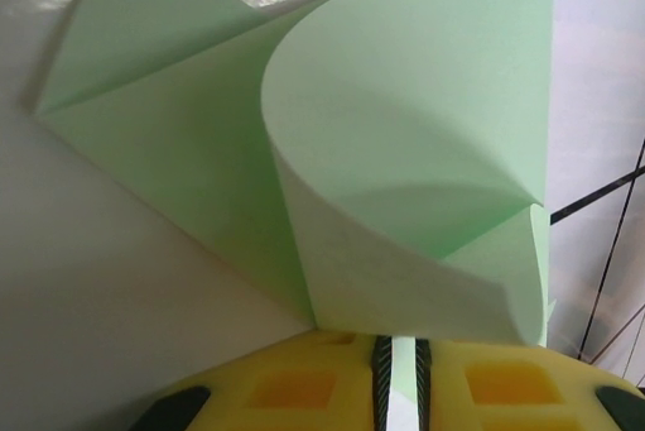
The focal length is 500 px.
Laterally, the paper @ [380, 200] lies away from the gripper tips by 0.4cm left.
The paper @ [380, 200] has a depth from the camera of 7.9cm.
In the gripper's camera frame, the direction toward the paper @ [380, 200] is up.
